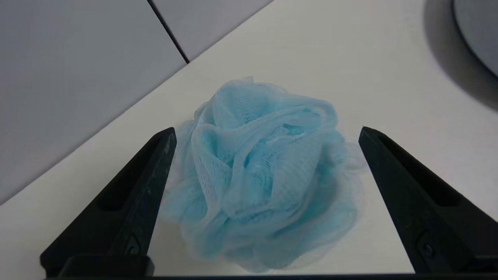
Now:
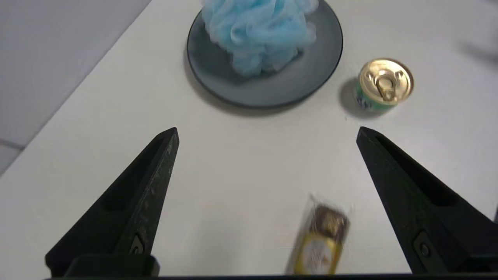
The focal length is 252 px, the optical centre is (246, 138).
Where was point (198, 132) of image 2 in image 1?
[426, 119]
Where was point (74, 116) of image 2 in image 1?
[245, 43]
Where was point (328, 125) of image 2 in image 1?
out of view
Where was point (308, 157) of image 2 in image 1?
out of view
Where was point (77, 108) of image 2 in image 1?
[252, 33]
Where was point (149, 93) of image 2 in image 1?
[358, 41]
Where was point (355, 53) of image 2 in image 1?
out of view
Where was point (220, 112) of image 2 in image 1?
[466, 101]
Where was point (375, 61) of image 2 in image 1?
out of view
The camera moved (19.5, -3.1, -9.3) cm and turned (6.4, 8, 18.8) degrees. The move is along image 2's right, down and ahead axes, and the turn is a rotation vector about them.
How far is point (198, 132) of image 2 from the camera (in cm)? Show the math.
In image 1: (426, 119)
Lens distortion: small
Without the rotation = (426, 119) rotated by (-6.4, -8, -18.8) degrees = (366, 101)
Shift in x = 366 - 198 = 168 px
Pixels from centre = 366 - 246 = 120 px
Depth = (focal length * move right - pixels from centre * move ahead) / shift = (252 * 19.5 - 120 * (-9.3)) / 168 = (4914 - (-1116)) / 168 = 6030 / 168 = 35.9 cm
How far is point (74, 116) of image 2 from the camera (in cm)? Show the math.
In image 1: (245, 43)
Lens distortion: small
Without the rotation = (245, 43) rotated by (-6.4, -8, -18.8) degrees = (185, 83)
Shift in x = 185 - 74 = 111 px
Pixels from centre = 185 - 246 = -61 px
Depth = (focal length * move right - pixels from centre * move ahead) / shift = (252 * 19.5 - (-61) * (-9.3)) / 111 = (4914 - 567.3) / 111 = 4346.7 / 111 = 39.2 cm
